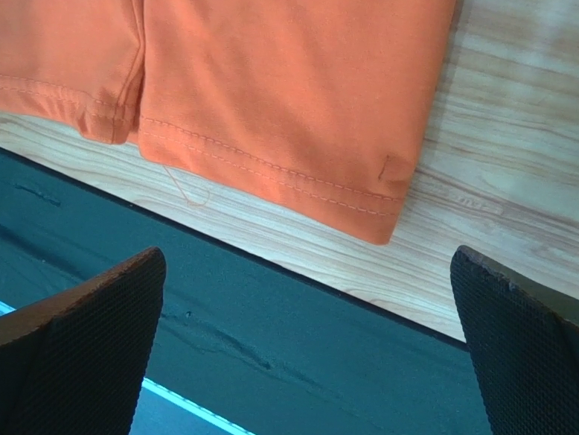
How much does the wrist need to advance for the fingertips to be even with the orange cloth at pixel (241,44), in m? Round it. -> 0.08 m
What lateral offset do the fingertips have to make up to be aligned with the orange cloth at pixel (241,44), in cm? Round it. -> left 3 cm
